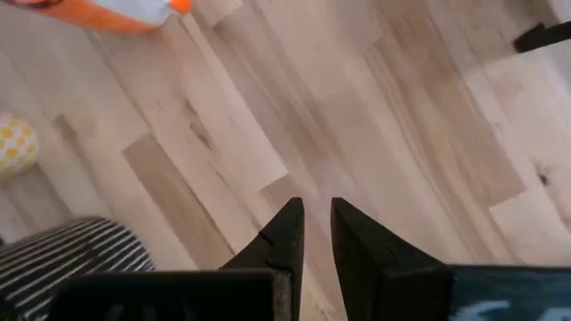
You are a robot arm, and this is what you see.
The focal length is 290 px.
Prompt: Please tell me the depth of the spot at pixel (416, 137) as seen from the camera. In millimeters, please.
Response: 243mm

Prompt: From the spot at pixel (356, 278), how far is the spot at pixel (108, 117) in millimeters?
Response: 288mm

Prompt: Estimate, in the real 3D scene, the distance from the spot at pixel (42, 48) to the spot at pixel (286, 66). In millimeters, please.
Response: 236mm

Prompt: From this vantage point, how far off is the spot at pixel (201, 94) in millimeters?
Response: 261mm

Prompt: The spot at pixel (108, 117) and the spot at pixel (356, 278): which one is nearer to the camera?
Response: The spot at pixel (356, 278)

